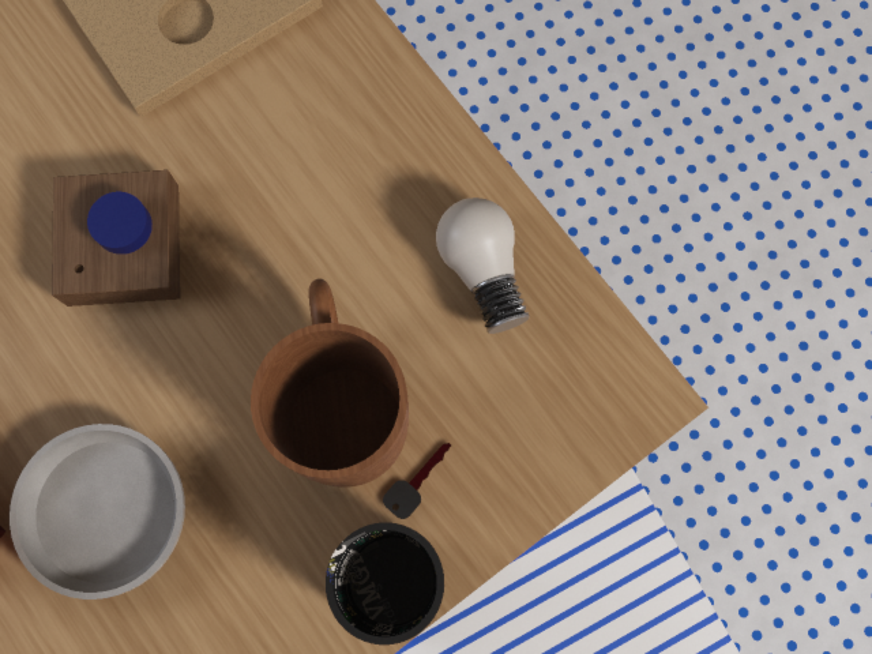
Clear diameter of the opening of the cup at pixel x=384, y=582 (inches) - 1.9 inches
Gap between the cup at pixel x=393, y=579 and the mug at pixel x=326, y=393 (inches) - 0.9 inches
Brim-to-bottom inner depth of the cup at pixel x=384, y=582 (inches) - 3.1 inches
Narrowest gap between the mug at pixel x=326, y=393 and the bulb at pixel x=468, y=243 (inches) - 2.3 inches
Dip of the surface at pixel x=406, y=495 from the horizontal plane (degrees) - 0°
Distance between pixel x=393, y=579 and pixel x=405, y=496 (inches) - 1.8 inches
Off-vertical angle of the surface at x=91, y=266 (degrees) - 90°
